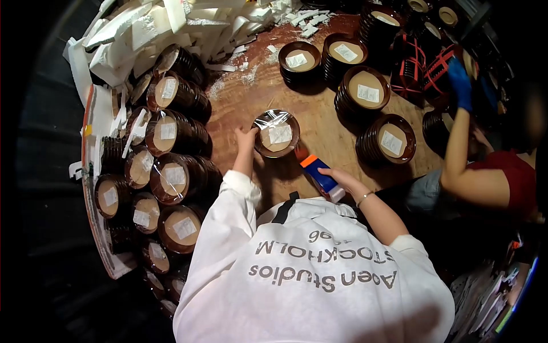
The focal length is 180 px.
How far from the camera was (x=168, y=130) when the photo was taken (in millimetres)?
455

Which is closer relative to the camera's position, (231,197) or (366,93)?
(231,197)

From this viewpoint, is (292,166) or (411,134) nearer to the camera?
(411,134)

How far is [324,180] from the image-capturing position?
19.58 inches

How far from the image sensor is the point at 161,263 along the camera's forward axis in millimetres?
479

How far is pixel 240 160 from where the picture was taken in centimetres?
42.3

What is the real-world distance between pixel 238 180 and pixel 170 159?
0.733 ft

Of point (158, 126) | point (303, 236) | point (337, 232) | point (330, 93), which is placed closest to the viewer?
point (303, 236)

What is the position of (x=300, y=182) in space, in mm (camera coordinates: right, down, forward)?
(61, 34, 617)

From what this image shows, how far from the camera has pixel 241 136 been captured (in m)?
0.46

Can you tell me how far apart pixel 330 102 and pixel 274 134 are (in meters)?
0.27

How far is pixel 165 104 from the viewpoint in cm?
45.6

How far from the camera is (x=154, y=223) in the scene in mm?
455

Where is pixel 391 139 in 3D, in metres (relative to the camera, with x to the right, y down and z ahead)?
(0.316, -0.098, 0.434)

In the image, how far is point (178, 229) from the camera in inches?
17.22

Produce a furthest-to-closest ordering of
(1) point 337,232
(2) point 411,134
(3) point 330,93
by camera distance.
(3) point 330,93
(2) point 411,134
(1) point 337,232

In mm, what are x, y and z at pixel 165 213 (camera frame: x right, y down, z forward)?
(-328, 114, 404)

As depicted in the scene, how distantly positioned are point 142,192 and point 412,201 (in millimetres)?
1080

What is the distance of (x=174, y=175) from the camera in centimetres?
44.3

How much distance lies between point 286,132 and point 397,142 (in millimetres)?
346

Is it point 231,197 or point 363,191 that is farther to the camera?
point 363,191

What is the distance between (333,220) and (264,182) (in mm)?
344

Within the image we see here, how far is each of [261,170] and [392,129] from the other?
1.527ft
